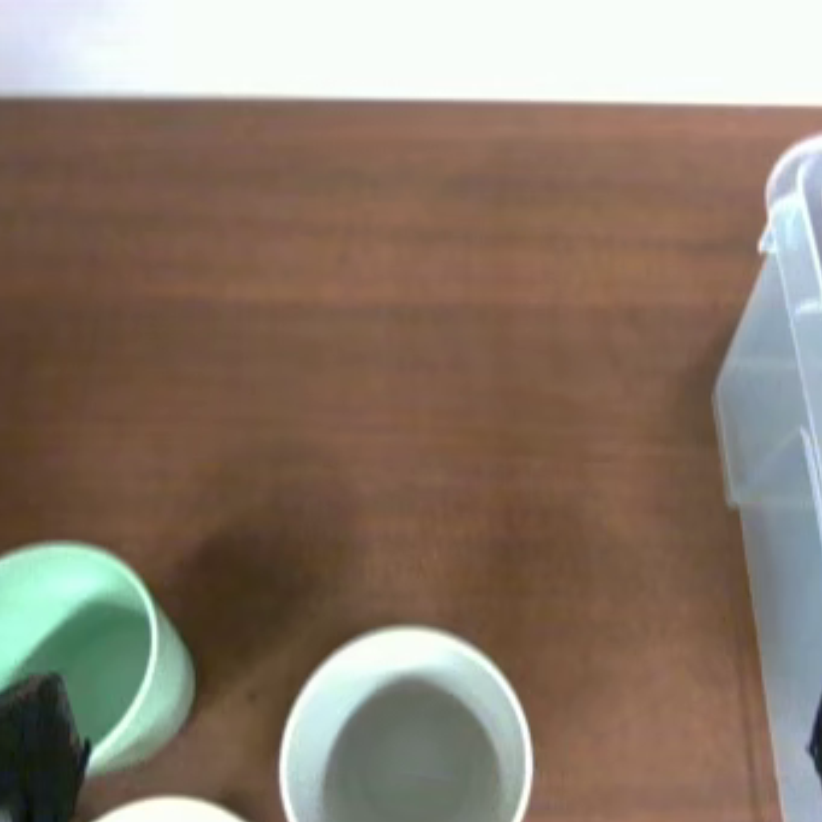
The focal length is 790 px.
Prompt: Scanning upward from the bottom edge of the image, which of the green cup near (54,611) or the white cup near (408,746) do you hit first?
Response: The white cup

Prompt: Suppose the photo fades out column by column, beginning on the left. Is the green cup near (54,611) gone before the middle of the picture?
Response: Yes

